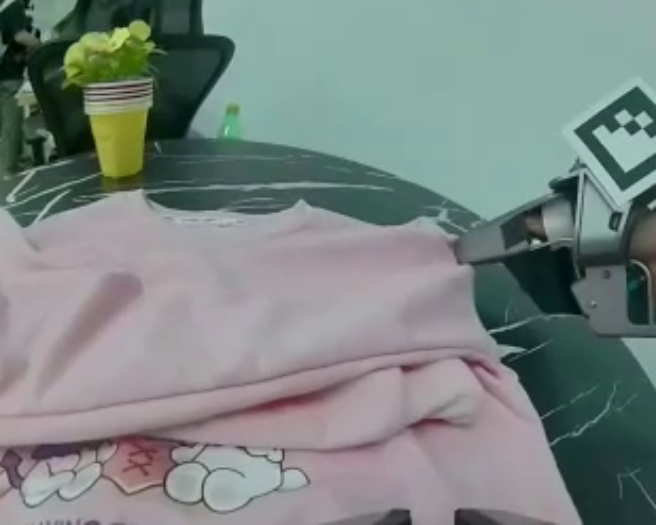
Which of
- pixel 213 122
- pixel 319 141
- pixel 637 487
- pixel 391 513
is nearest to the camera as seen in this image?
pixel 391 513

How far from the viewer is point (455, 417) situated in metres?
0.137

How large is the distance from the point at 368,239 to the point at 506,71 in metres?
0.632

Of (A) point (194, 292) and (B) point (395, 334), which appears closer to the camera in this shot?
(B) point (395, 334)

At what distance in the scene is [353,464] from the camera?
0.397 feet

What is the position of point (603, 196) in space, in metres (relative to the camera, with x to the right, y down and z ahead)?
(0.154, -0.050, 0.148)

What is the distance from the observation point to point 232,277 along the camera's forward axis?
21.3 centimetres

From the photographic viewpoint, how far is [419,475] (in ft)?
0.378

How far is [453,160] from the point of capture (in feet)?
2.492

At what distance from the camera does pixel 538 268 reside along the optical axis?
0.216 meters

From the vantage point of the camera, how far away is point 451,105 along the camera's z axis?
732 mm

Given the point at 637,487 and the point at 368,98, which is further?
the point at 368,98

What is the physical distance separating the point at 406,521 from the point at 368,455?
47mm

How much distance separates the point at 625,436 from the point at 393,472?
0.192 metres

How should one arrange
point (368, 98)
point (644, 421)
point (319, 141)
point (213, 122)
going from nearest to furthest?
point (644, 421) → point (368, 98) → point (319, 141) → point (213, 122)

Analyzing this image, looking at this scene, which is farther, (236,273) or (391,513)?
(236,273)

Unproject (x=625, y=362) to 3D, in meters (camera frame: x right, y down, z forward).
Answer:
(0.294, 0.085, 0.221)

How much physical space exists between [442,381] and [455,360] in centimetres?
1.8

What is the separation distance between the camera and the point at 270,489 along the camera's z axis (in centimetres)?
11.0

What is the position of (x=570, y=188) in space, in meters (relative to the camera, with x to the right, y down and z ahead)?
(0.148, -0.057, 0.172)

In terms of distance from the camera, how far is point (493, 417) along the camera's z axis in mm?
142

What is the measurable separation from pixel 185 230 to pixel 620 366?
0.418 metres

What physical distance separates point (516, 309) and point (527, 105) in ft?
1.856
